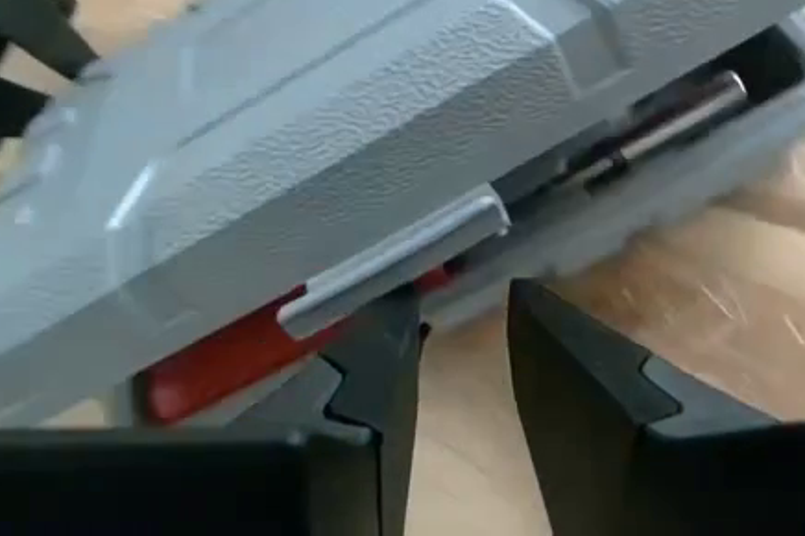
| L/R of the red handle at (x=239, y=355) w.r.t. gripper | left |
| sideways move to the metal tool shaft at (x=676, y=119) (millimeters) | right 46 |
| the metal tool shaft at (x=676, y=119) along-axis offset from the fingertips (millimeters) | 32 |
